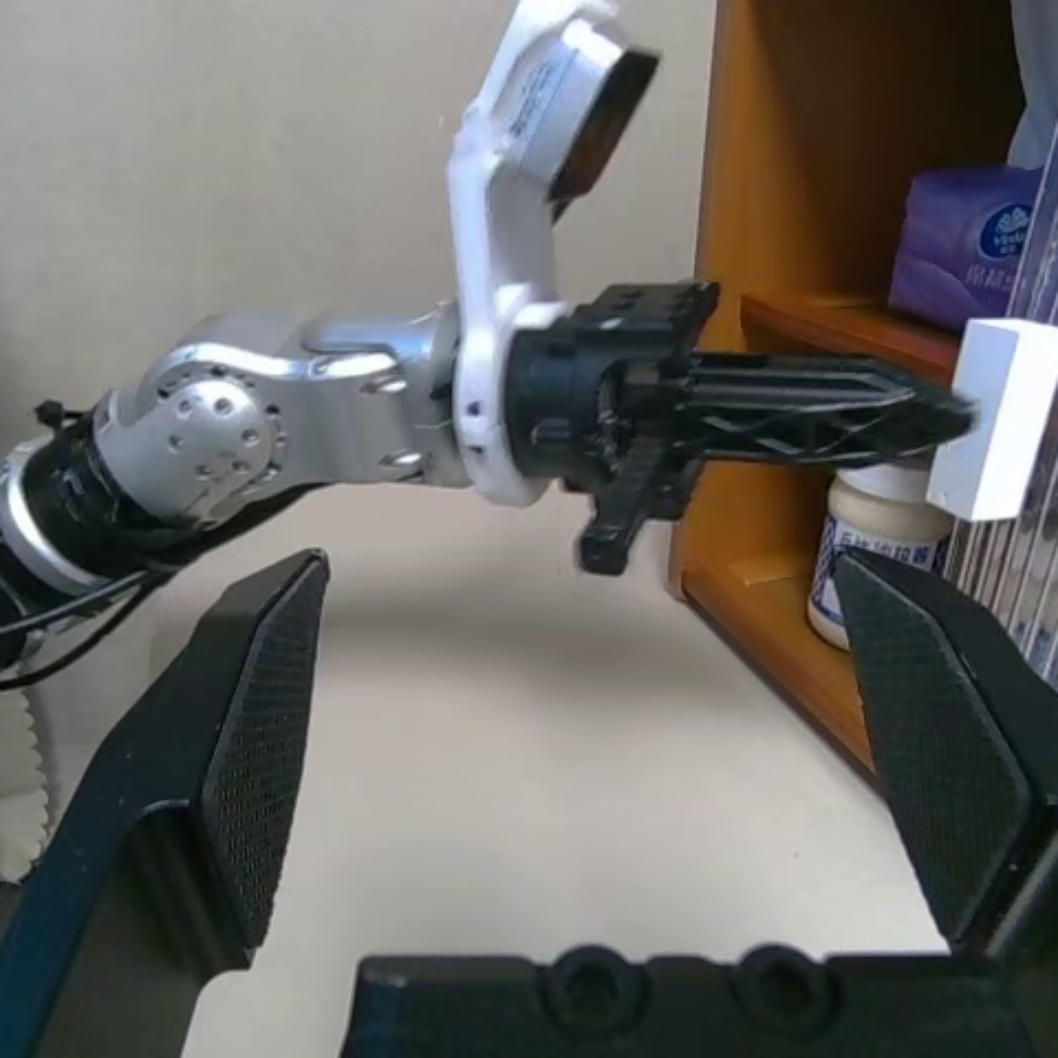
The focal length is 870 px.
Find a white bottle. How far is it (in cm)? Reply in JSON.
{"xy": [882, 516], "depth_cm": 32.9}
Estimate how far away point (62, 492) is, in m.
0.294
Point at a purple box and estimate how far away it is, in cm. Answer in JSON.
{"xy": [966, 214], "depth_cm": 31.4}
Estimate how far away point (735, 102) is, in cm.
34.3
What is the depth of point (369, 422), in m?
0.256
